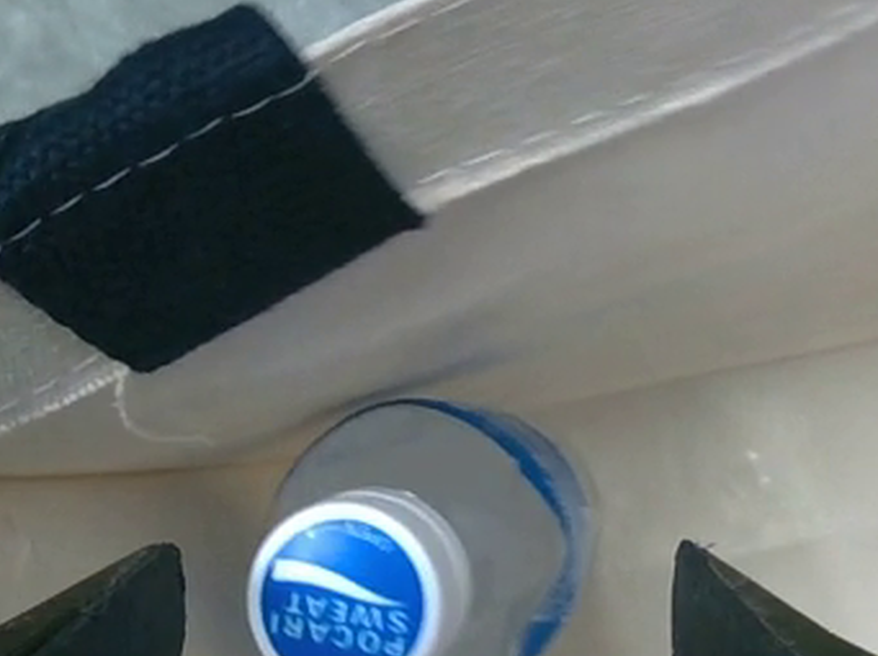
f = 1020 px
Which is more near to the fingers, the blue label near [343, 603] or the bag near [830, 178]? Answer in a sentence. It's the blue label.
